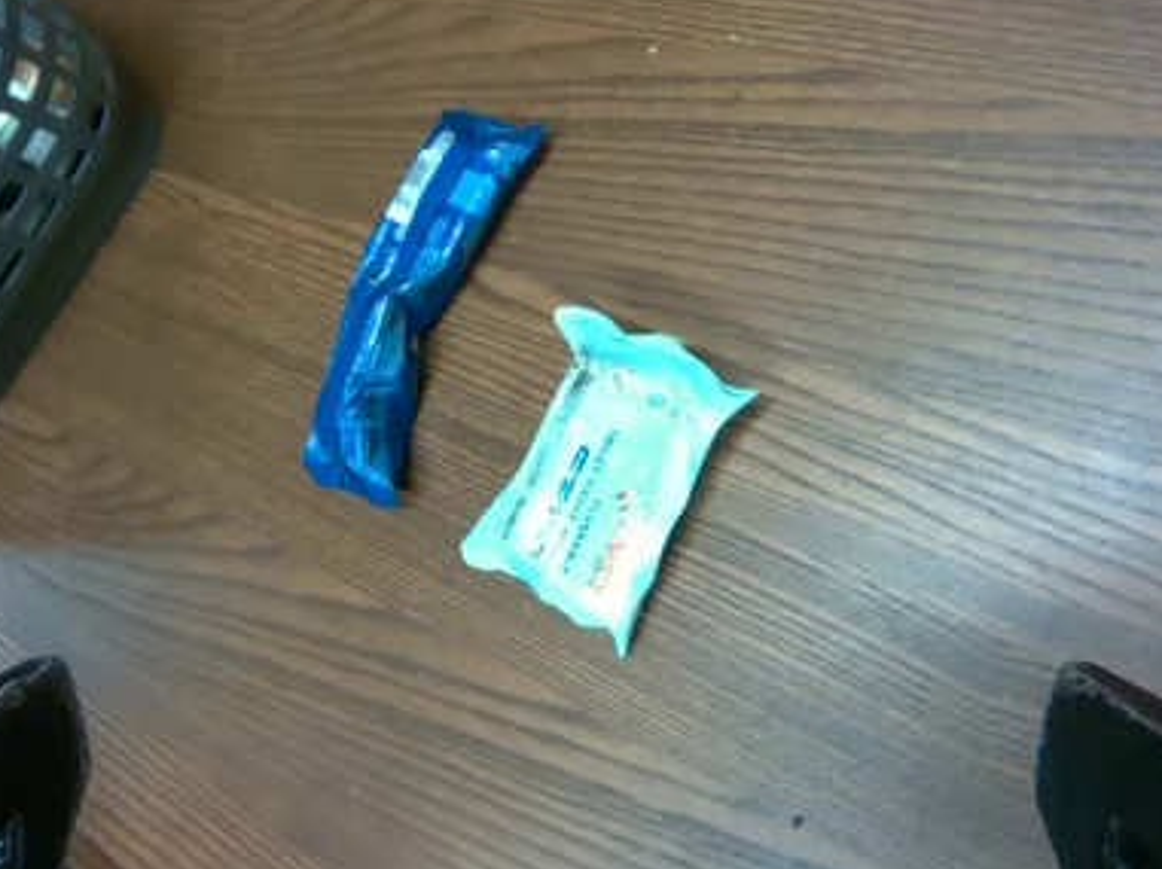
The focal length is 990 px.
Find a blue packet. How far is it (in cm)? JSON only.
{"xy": [480, 153], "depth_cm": 44.9}
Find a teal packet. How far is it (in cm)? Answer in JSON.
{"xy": [574, 529], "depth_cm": 39.6}
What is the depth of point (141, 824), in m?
0.500
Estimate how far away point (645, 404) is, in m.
0.391
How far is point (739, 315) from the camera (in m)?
0.406
